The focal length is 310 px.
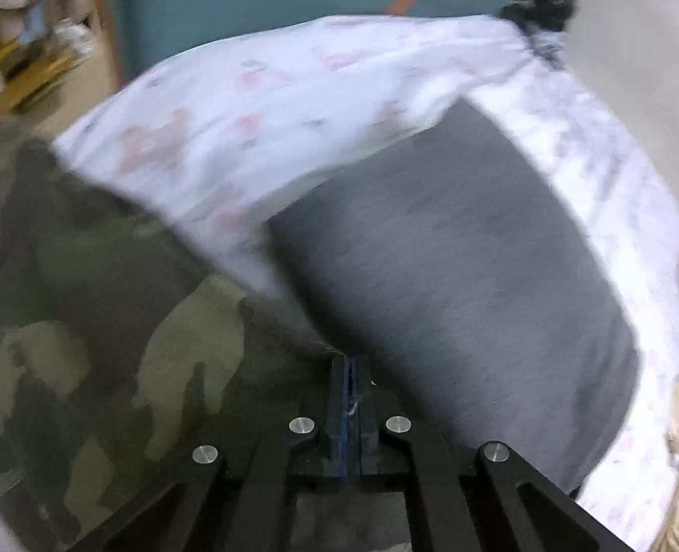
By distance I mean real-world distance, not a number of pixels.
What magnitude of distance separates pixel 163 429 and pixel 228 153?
0.184 metres

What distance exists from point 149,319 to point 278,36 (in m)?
0.281

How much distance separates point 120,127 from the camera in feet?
0.623

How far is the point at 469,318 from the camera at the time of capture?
5.92 inches

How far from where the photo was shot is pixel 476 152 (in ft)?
0.622

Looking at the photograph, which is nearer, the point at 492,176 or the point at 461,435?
the point at 461,435

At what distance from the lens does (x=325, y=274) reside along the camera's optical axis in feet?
0.517

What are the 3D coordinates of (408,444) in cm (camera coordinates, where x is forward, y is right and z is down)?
(7.0, 1.7, 4.3)

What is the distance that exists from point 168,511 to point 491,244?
0.622 feet

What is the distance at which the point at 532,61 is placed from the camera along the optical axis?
494 mm

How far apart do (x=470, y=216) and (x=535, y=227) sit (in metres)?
0.056

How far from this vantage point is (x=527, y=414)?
0.143 metres

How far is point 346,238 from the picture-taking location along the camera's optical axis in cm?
15.7

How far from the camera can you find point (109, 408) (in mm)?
124

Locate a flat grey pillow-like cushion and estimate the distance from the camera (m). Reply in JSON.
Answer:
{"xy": [466, 271], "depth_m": 0.158}

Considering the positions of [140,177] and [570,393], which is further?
[140,177]

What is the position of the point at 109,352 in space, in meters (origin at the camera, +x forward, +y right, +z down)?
(0.133, -0.126, 0.040)

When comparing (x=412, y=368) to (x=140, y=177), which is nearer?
(x=412, y=368)
